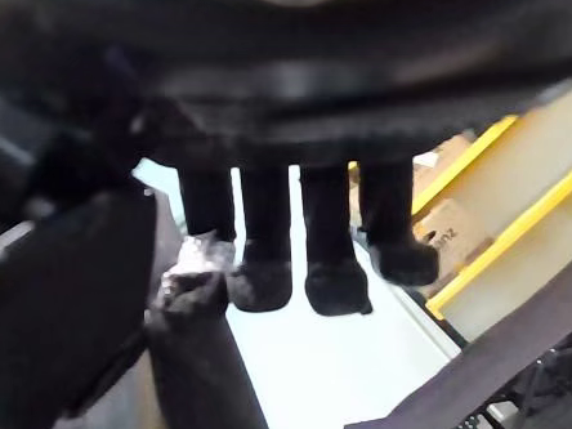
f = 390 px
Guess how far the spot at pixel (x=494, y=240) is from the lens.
183.8 cm
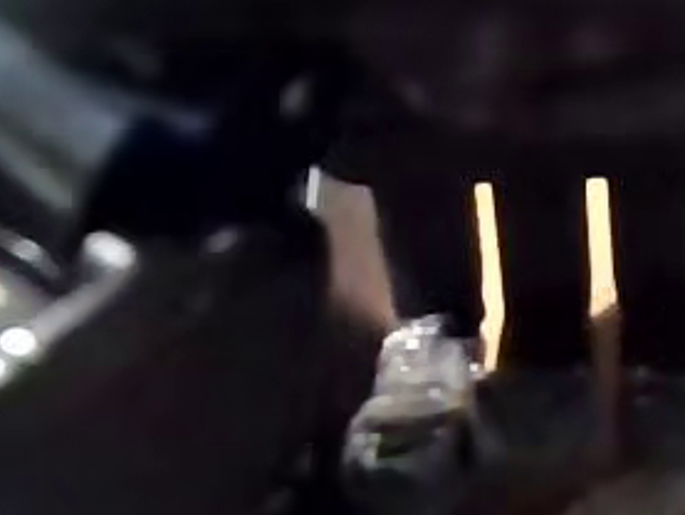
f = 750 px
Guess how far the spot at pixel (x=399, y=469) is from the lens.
8.7 cm
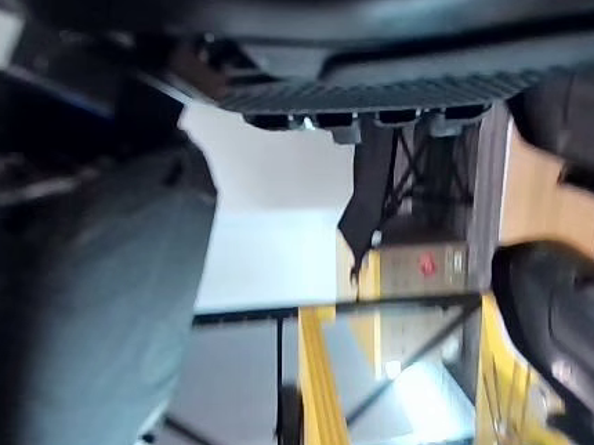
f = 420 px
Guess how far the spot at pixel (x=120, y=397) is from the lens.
7.8 cm
